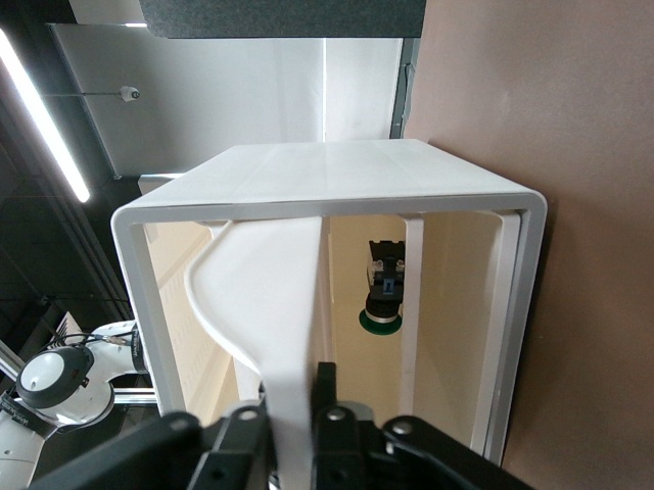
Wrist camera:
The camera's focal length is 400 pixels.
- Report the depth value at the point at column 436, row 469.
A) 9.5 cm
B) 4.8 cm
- A
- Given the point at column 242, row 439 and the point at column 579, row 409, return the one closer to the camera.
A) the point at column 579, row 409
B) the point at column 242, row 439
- B
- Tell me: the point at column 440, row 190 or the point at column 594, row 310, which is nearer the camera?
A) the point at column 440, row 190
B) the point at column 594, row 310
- B
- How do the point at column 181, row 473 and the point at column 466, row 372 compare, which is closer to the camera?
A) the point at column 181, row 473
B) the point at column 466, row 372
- A
